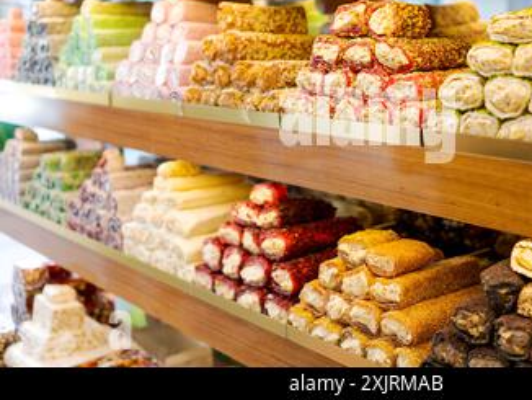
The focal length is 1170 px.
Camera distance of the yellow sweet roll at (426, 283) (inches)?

Looks like 50.0 in.

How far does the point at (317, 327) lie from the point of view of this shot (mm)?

1313 mm or so.

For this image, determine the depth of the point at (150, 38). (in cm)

That's 165.7 cm.

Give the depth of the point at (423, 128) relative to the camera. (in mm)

That's 1186 mm.

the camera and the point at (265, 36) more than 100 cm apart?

Yes

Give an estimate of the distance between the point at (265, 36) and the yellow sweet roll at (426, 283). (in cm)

41.7 cm

